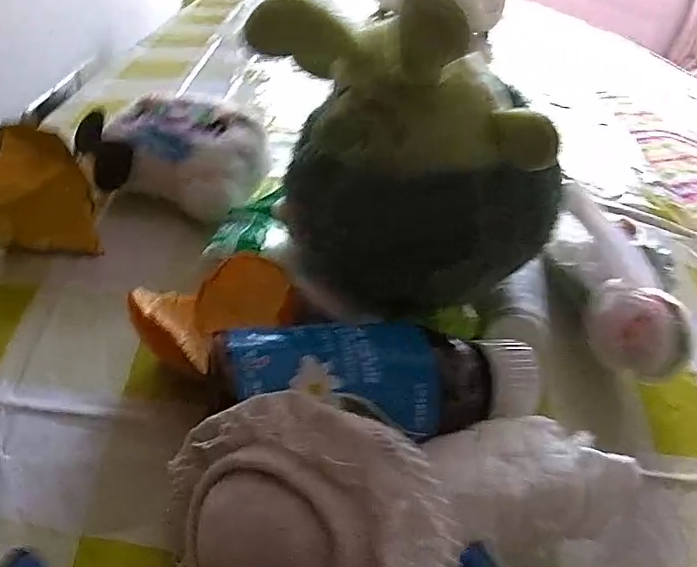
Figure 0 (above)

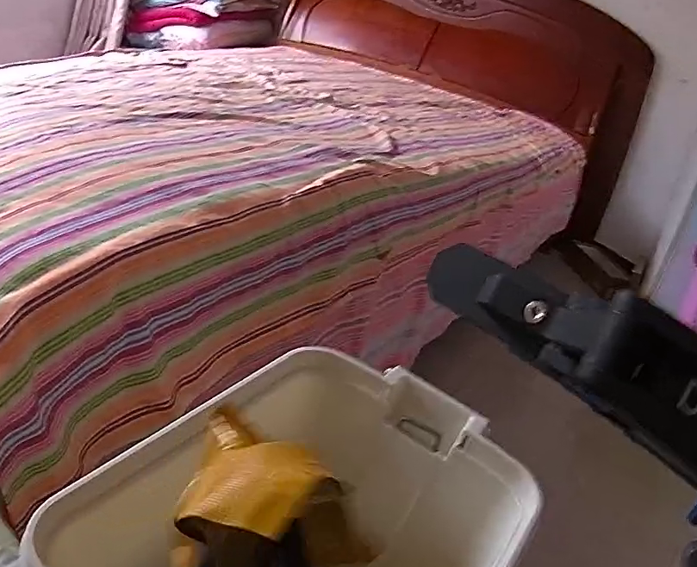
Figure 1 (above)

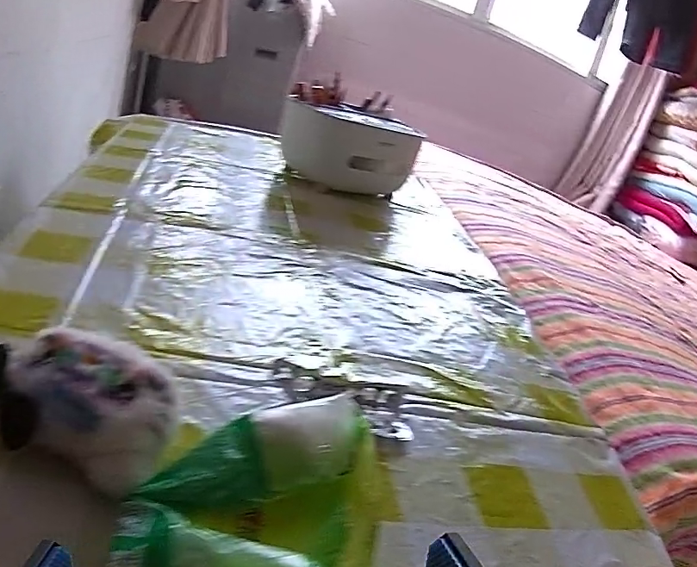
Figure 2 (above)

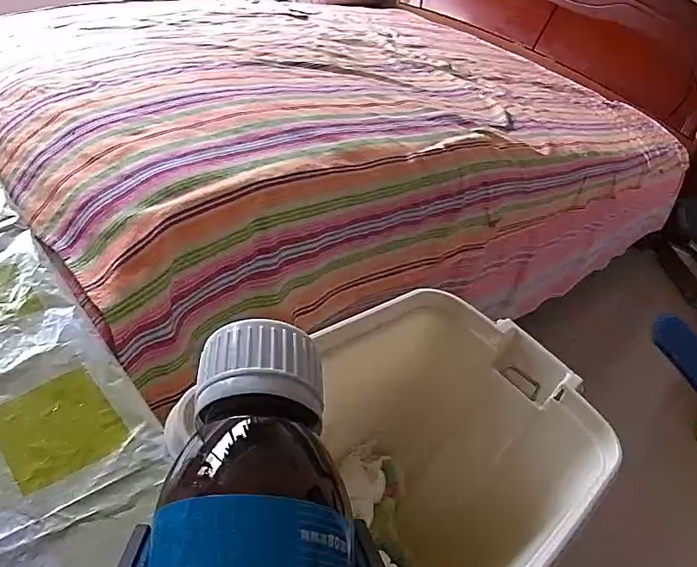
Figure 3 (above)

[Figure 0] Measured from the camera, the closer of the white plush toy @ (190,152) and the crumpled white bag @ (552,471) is the crumpled white bag.
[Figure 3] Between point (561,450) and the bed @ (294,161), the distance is 31.9 centimetres.
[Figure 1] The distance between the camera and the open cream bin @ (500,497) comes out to 26.5 centimetres.
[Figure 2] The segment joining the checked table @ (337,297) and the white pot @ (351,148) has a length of 32.5 centimetres.
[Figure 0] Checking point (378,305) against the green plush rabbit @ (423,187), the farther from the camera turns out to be point (378,305).
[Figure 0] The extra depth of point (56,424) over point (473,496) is 2.6 centimetres.
